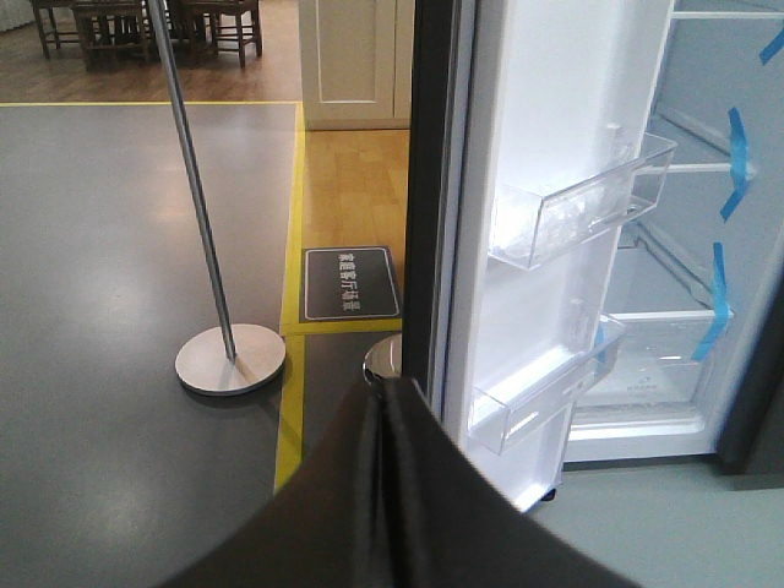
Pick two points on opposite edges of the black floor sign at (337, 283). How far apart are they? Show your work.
Actual span ≈ 30.0 cm
Endpoints: (303, 285), (396, 282)
Span in pixels = sqrt((396 - 303)^2 + (285 - 282)^2) = 93 px
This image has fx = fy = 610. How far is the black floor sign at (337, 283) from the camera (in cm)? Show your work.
Distance = focal length * actual span / span in pixels = 610 * 30.0 / 93 = 196.8 cm
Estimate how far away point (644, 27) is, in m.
0.725
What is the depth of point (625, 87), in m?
0.762
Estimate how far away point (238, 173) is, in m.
2.815
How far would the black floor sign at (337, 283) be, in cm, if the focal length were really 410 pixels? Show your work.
Distance = focal length * actual span / span in pixels = 410 * 30.0 / 93 = 132.3 cm
